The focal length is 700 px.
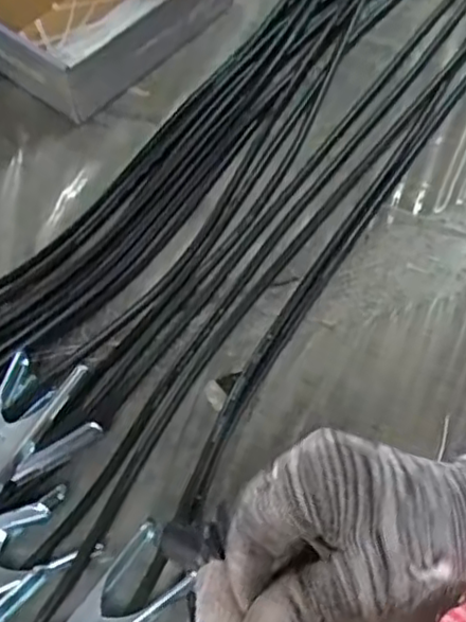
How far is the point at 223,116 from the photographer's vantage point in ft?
2.38

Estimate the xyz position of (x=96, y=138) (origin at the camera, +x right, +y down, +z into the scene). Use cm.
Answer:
(-13.8, -17.2, 72.2)

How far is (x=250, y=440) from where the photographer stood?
525mm

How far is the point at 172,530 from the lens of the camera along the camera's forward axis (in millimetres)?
396

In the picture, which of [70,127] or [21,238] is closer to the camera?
[21,238]

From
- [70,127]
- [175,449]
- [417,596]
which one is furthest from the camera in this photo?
[70,127]

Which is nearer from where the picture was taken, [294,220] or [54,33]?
[294,220]

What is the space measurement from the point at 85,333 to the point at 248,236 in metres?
0.17

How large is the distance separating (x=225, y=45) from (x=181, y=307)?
34.5 cm

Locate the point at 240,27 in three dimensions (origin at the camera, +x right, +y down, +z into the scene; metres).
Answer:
(0.008, -0.310, 0.805)

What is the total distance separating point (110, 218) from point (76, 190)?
2.70 inches

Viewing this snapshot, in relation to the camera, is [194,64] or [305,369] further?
[194,64]

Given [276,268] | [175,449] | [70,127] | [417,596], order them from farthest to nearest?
[70,127]
[276,268]
[175,449]
[417,596]

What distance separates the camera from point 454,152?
0.69 meters

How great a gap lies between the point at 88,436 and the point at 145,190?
25.8 cm

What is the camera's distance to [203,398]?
0.54 metres

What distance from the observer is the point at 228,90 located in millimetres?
742

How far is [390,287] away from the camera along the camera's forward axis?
1.995ft

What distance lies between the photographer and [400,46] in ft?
2.58

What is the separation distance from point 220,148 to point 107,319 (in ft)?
0.73

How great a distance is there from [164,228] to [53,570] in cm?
31.6

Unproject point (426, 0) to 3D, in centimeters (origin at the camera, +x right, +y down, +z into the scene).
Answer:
(21.3, -33.9, 81.5)

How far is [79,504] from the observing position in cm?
51.1
